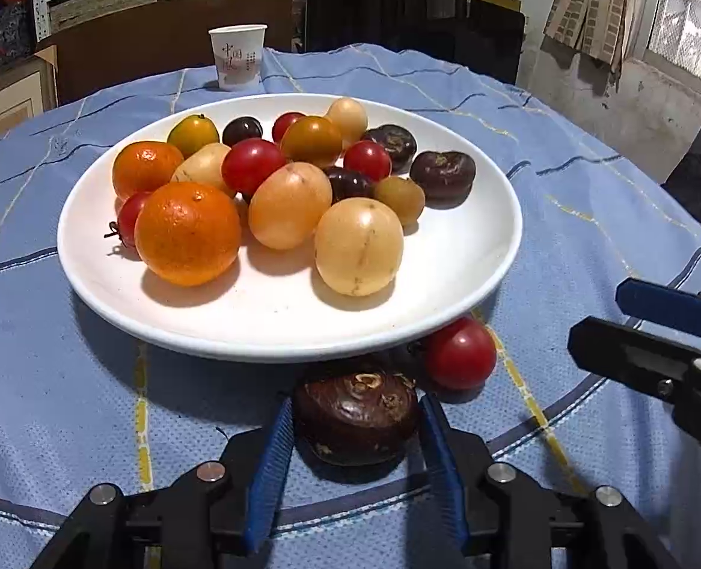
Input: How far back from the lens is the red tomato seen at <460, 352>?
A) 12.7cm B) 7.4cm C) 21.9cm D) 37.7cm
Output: A
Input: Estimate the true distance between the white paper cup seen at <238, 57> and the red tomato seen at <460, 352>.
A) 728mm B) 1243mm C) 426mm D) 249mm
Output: C
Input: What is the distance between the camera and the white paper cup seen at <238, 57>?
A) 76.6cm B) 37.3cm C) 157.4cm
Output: B
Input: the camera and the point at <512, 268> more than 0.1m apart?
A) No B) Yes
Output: B
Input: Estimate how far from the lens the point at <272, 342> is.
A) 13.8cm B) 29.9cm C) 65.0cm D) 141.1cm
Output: A
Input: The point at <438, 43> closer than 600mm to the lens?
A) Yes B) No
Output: B
